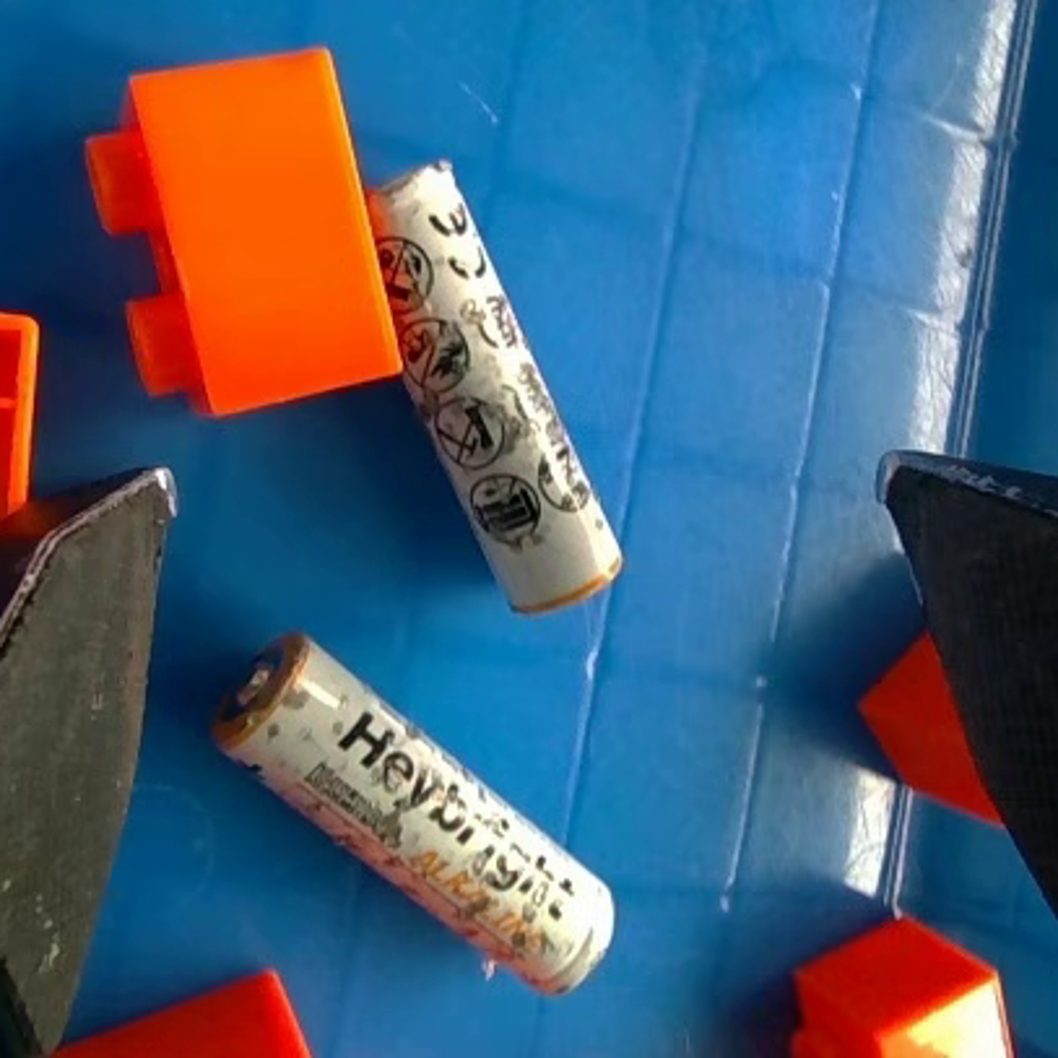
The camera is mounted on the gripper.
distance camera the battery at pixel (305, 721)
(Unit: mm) Approx. 104mm.
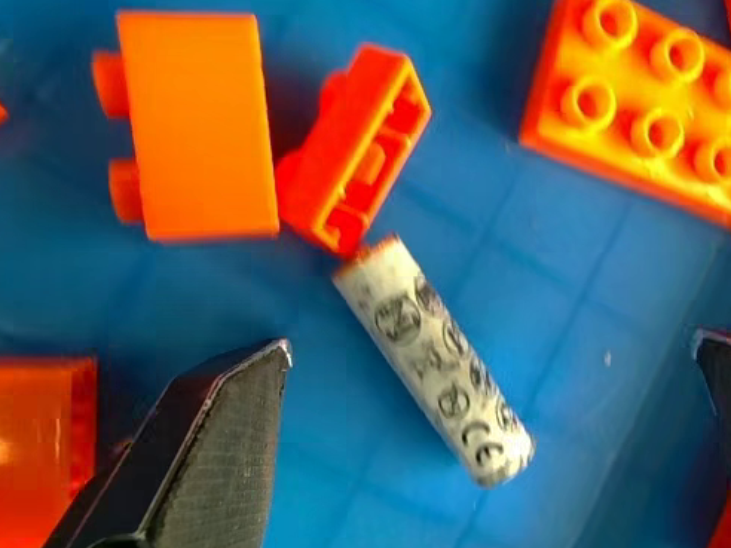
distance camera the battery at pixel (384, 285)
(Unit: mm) Approx. 91mm.
